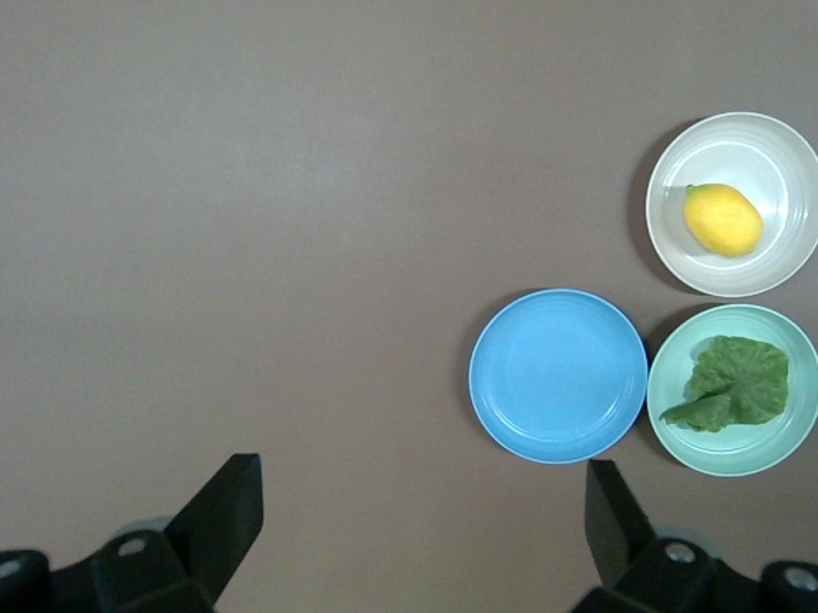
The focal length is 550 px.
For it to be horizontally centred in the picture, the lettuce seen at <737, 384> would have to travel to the left.
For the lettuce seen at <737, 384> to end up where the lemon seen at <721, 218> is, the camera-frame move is 4.2 cm to the left, 18.4 cm up and 5.1 cm back.
